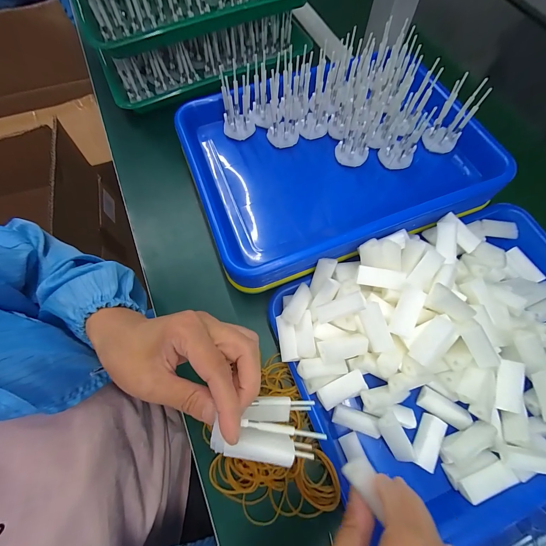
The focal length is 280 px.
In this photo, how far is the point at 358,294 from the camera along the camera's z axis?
25.1cm

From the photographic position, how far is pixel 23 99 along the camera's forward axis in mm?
807

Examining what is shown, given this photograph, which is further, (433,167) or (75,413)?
(433,167)

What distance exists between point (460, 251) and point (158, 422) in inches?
15.60

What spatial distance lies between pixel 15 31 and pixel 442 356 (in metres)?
1.15

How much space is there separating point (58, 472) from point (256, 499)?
0.16 metres

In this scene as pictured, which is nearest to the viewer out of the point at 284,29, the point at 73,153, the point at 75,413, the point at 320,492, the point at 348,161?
the point at 75,413

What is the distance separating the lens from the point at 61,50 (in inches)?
28.82

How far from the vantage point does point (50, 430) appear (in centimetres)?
19.9

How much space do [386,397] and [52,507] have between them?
0.867 feet

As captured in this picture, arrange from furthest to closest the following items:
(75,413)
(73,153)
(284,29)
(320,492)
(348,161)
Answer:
(73,153) > (284,29) > (348,161) > (320,492) > (75,413)

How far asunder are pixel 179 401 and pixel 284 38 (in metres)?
0.56

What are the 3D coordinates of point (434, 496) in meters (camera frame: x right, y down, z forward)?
(0.145, 0.200, 0.250)

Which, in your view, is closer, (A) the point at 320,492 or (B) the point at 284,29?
(A) the point at 320,492

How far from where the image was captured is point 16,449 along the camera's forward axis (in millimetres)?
182

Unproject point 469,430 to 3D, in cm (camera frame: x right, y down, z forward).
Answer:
(18.1, 14.4, 25.5)

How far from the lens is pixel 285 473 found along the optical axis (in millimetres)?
250

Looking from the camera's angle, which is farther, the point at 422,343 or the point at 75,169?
the point at 75,169

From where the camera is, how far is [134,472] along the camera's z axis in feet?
0.88

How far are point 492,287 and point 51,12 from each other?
1.05 metres

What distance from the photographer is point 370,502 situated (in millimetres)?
179

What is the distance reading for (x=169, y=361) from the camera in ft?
0.65

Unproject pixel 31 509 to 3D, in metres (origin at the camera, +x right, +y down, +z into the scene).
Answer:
(-0.155, 0.152, 0.179)
